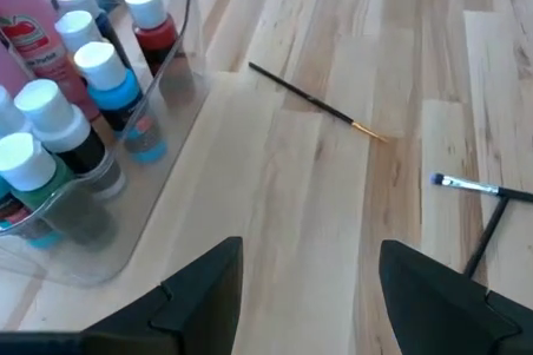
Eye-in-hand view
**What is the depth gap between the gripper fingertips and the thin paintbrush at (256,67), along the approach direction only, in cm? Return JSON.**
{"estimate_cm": 30.8}

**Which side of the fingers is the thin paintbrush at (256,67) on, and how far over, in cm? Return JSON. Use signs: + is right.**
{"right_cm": -3.6}

